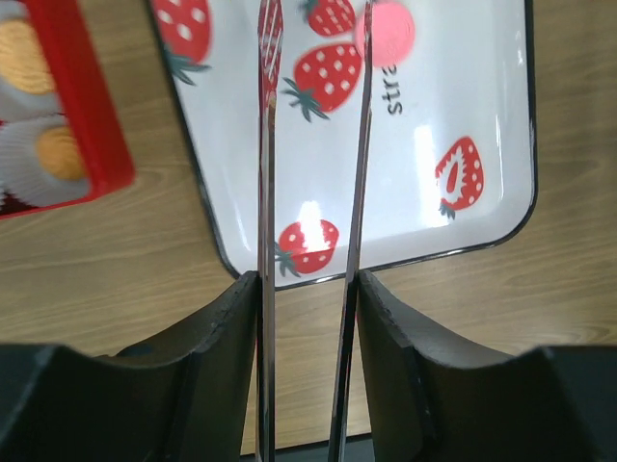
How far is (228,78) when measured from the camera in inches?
11.11

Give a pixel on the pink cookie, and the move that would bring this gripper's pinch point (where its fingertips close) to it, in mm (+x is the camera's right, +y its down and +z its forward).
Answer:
(386, 31), offset (57, -167, 127)

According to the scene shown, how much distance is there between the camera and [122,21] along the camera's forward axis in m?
0.270

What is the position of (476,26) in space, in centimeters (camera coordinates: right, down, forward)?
(12.3, -15.5, 27.8)

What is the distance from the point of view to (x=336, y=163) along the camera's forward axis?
0.305 metres

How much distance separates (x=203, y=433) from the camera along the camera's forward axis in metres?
0.075

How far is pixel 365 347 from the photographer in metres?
0.122

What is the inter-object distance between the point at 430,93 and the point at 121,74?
236 millimetres

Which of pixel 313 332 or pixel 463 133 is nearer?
pixel 463 133

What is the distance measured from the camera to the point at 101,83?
27.6 centimetres

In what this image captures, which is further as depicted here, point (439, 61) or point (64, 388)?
point (439, 61)

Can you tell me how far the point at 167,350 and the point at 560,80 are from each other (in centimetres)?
34.8

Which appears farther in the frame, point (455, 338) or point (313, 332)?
point (313, 332)

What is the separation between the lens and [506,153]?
0.305 m

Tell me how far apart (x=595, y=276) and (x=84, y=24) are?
0.477 m

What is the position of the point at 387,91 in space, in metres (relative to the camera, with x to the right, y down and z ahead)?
(0.058, -0.110, 0.291)

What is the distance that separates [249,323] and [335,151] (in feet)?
0.674

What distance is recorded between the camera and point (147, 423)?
5.6 cm
